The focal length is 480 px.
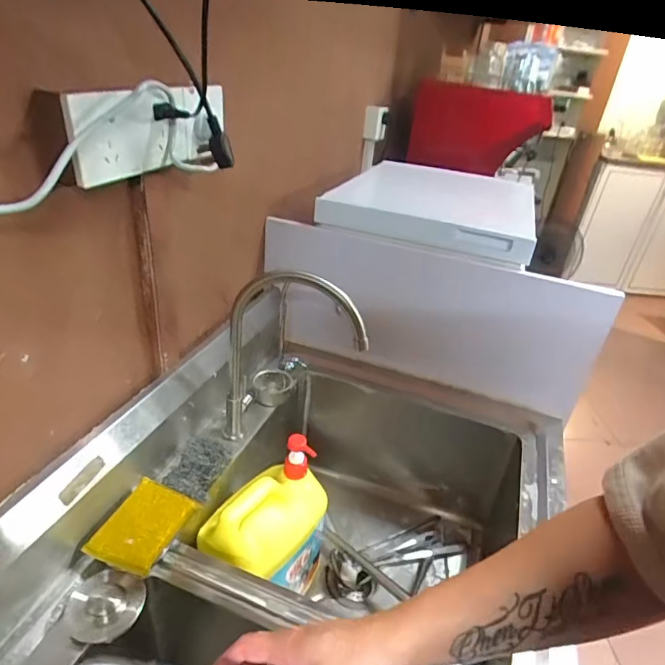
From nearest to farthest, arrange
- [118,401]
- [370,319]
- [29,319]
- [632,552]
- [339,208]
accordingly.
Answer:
[632,552] → [29,319] → [118,401] → [339,208] → [370,319]

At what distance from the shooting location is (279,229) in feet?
3.199

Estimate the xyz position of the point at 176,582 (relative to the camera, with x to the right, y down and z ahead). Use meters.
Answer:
(-0.193, 0.310, 0.590)

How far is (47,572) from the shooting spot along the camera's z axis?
583 millimetres

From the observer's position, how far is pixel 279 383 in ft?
3.029

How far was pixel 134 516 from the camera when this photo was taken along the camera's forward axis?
612mm

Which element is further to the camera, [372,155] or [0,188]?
[372,155]

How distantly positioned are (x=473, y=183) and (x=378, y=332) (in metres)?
0.589

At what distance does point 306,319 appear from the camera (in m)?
1.038

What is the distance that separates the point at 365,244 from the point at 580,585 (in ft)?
2.277

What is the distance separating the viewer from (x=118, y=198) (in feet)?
1.896

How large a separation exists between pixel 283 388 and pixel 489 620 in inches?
24.05

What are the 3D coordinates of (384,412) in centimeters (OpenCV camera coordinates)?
(12.2, 18.6, 111.3)

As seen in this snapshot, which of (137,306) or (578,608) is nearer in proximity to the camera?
(578,608)

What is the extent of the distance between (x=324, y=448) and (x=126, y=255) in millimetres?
654

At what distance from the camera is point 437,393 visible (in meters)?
0.950

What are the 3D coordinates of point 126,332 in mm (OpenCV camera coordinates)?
(-286, 0, 660)

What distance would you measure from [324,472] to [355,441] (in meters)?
0.119

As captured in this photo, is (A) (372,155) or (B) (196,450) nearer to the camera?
(B) (196,450)

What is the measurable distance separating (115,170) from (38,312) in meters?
0.181

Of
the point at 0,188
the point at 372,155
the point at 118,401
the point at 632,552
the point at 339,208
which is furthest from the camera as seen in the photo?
the point at 372,155

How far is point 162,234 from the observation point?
2.188 ft

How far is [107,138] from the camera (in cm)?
50.5
